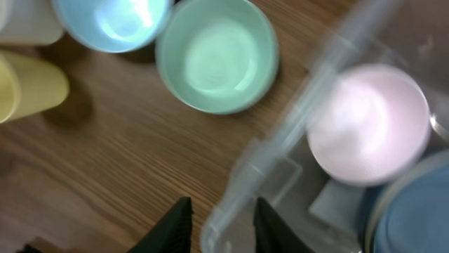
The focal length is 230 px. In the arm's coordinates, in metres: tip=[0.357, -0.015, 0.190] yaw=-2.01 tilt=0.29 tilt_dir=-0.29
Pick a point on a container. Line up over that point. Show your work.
Container: at (401, 39)
Going straight down, the gripper lands at: (231, 126)
Error right in the picture ~ 0.194 m
Error up in the picture ~ 0.106 m
Picture right, in the arm's axes = (cos(yaw), sin(yaw)) = (cos(-2.01), sin(-2.01)) = (-0.425, -0.905)
Picture up, in the arm's axes = (-sin(yaw), cos(yaw)) = (0.905, -0.425)
Move = error right * picture right + error up * picture up = 0.194 * (-0.425, -0.905) + 0.106 * (0.905, -0.425) = (0.013, -0.221) m
Goal = tip + move = (0.357, -0.015) + (0.013, -0.221) = (0.370, -0.236) m
Distance to move = sqrt(0.013**2 + (-0.221)**2) = 0.221 m
Lined up before the move (within 0.02 m)? 0.221 >= 0.02, so no
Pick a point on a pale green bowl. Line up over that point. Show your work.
Pale green bowl: at (217, 53)
Going straight down, the gripper lands at: (231, 126)
Error right in the picture ~ -0.018 m
Error up in the picture ~ 0.090 m
Picture right, in the arm's axes = (cos(yaw), sin(yaw)) = (cos(-2.01), sin(-2.01)) = (-0.425, -0.905)
Picture up, in the arm's axes = (-sin(yaw), cos(yaw)) = (0.905, -0.425)
Move = error right * picture right + error up * picture up = -0.018 * (-0.425, -0.905) + 0.090 * (0.905, -0.425) = (0.089, -0.022) m
Goal = tip + move = (0.357, -0.015) + (0.089, -0.022) = (0.446, -0.037) m
Distance to move = sqrt(0.089**2 + (-0.022)**2) = 0.092 m
Lined up before the move (within 0.02 m)? 0.092 >= 0.02, so no
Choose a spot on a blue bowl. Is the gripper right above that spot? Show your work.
Blue bowl: at (114, 25)
Going straight down, the gripper lands at: (231, 126)
Error right in the picture ~ -0.144 m
Error up in the picture ~ 0.123 m
Picture right, in the arm's axes = (cos(yaw), sin(yaw)) = (cos(-2.01), sin(-2.01)) = (-0.425, -0.905)
Picture up, in the arm's axes = (-sin(yaw), cos(yaw)) = (0.905, -0.425)
Move = error right * picture right + error up * picture up = -0.144 * (-0.425, -0.905) + 0.123 * (0.905, -0.425) = (0.173, 0.078) m
Goal = tip + move = (0.357, -0.015) + (0.173, 0.078) = (0.530, 0.063) m
Distance to move = sqrt(0.173**2 + 0.078**2) = 0.190 m
Lined up (within 0.02 m)? 0.190 >= 0.02, so no
